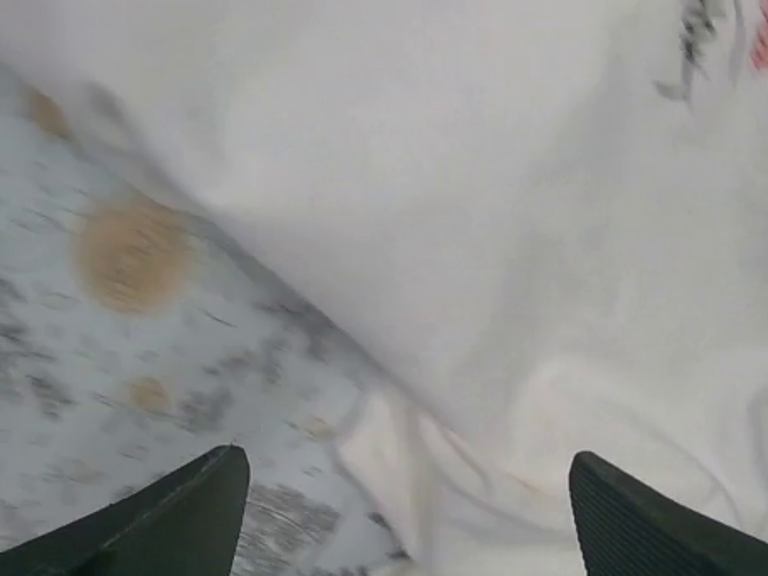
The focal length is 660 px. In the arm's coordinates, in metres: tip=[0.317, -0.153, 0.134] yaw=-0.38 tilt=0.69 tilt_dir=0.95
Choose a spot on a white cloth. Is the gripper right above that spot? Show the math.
White cloth: at (578, 250)
Where the gripper would land: (351, 366)
Offset right in the image ≈ 0.074 m
Offset up in the image ≈ 0.047 m
Image right, in the arm's axes = (cos(yaw), sin(yaw)) = (cos(-0.38), sin(-0.38)) = (0.929, -0.371)
Image up, in the arm's axes = (-sin(yaw), cos(yaw)) = (0.371, 0.929)
Move = offset right × image right + offset up × image up = 0.074 × (0.929, -0.371) + 0.047 × (0.371, 0.929) = (0.086, 0.016) m
Goal = tip + move = (0.317, -0.153) + (0.086, 0.016) = (0.403, -0.137) m
Distance to move = √(0.086² + 0.016²) = 0.087 m
Lined up (within 0.02 m)? 0.087 ≥ 0.02, so no
